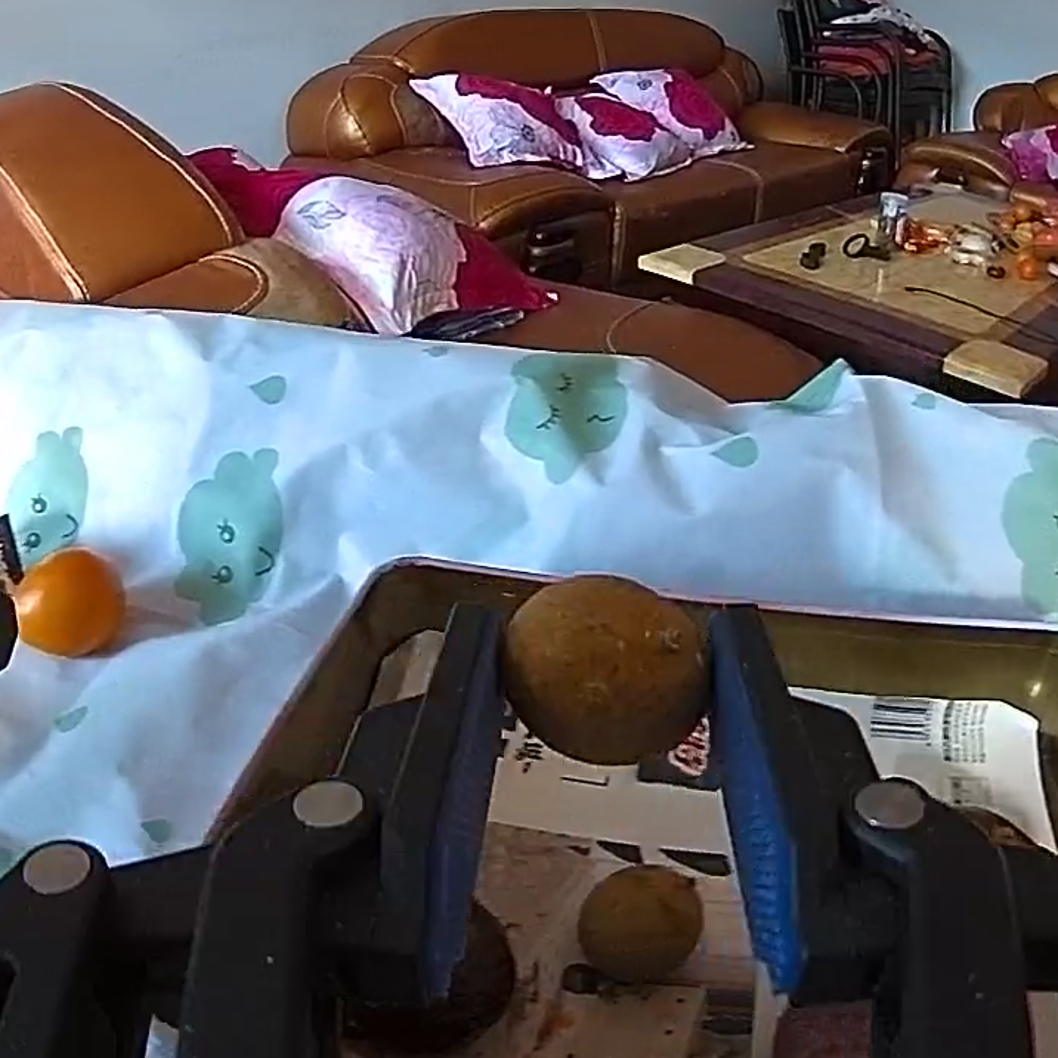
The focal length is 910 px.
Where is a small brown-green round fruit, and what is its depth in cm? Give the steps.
Position in the image: (606, 676)
Endpoints: (605, 577), (605, 763)
Span in the image = 763 - 577 = 186 px
True span ~ 2.4 cm
Distance from the camera = focal length * true span / span in the image = 910 * 2.4 / 186 = 11.7 cm
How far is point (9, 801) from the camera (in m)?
0.20
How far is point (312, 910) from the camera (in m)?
0.06
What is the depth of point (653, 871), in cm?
18.0
